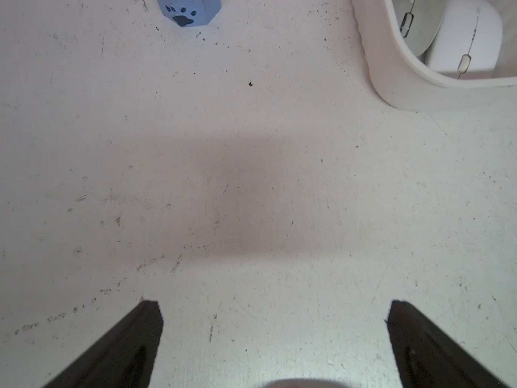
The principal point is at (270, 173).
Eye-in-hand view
> How far and in which direction is the white mouse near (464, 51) from the gripper's fingertips? Give it as x, y, z in centimeters using camera axes x forward, y right, z up.
13.3, 17.3, 15.3
